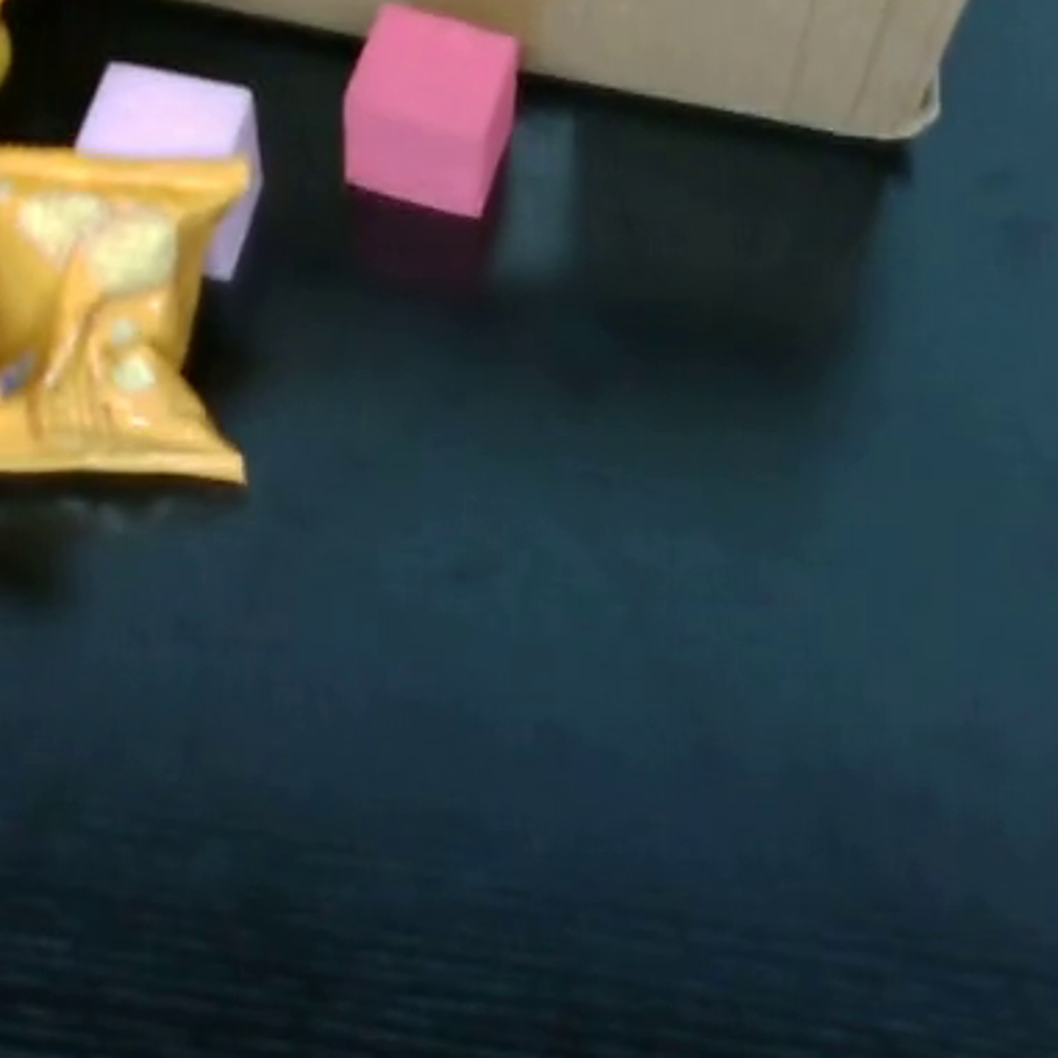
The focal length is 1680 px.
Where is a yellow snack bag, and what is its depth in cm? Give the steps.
Pixel: (81, 251)
Opposite edges: (80, 472), (89, 158)
Size in the image = √((89 - 80)² + (472 - 158)²) = 314 px
Actual size ≈ 7.2 cm
Distance from the camera = focal length × actual size / size in the image = 1680 × 7.2 / 314 = 38.5 cm
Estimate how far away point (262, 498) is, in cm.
40.4
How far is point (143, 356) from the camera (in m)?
0.388
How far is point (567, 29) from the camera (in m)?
0.467
